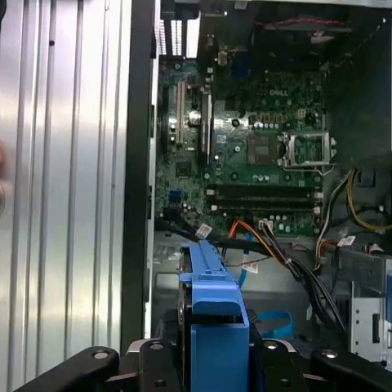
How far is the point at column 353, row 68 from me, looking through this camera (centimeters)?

About 39.9 cm.

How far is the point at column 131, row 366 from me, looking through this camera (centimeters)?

About 10.8 cm.

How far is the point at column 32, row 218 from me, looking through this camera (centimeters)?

About 46.1 cm.

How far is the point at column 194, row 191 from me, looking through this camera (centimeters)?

About 45.4 cm.

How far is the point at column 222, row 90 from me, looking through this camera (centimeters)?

About 46.3 cm.

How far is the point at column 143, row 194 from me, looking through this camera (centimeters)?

About 29.5 cm.

